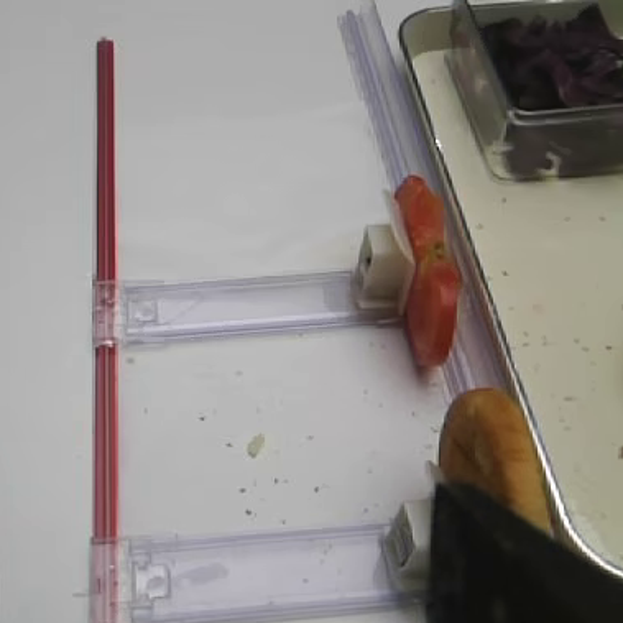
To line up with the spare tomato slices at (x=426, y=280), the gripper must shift right.
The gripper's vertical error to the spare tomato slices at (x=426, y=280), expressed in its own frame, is 0.03 m down.
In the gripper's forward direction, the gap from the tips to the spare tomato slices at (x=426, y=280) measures 0.24 m.
